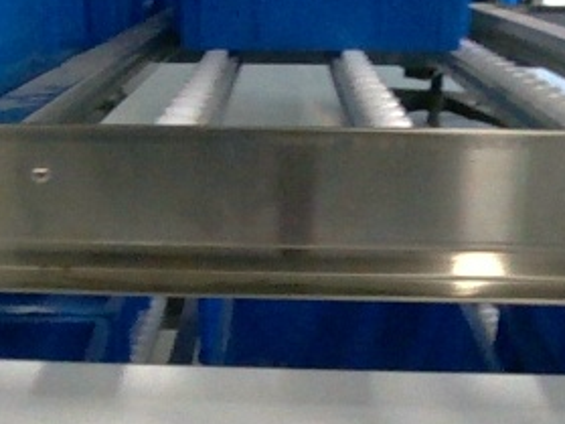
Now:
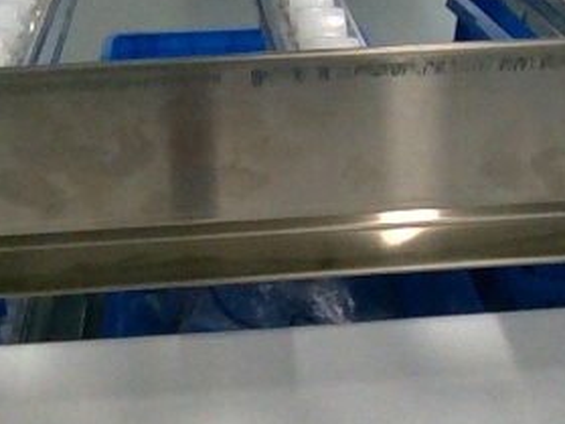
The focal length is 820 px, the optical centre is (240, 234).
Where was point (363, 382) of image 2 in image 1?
[423, 409]
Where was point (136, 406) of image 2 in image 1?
[243, 409]
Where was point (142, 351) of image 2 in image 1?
[250, 377]
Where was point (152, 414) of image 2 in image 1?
[256, 416]
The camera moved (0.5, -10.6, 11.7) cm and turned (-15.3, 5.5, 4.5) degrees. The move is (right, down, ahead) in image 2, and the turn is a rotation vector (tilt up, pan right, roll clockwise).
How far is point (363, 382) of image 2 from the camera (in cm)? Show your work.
Match in image 1: (423, 409)
Lens distortion: small
Corrected for the turn = (423, 409) rotated by (15.3, -5.5, -4.5) degrees = (343, 175)
Parallax in y = 175 - 382 = -207 px
Pixels from centre = 175 - 234 = -59 px
Depth = (focal length * move down - pixels from centre * move ahead) / parallax = (820 * (-10.6) - (-59) * 11.7) / (-207) = (-8692 - (-690.3)) / (-207) = -8001.7 / (-207) = 38.7 cm
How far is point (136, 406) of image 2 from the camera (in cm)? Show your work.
Match in image 1: (243, 409)
Lens distortion: small
Corrected for the turn = (243, 409) rotated by (15.3, -5.5, -4.5) degrees = (169, 190)
Parallax in y = 190 - 406 = -216 px
Pixels from centre = 190 - 234 = -44 px
Depth = (focal length * move down - pixels from centre * move ahead) / parallax = (820 * (-10.6) - (-44) * 11.7) / (-216) = (-8692 - (-514.8)) / (-216) = -8177.2 / (-216) = 37.9 cm
